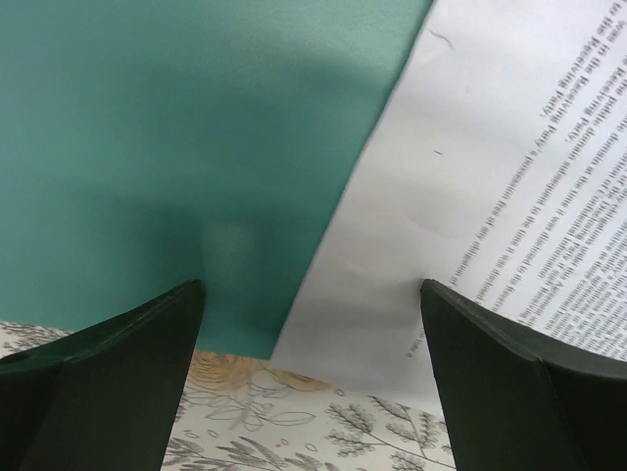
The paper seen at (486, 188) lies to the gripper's right.
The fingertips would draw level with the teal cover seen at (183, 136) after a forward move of 1.2 inches.
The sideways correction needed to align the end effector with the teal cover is 1.7 inches to the left.
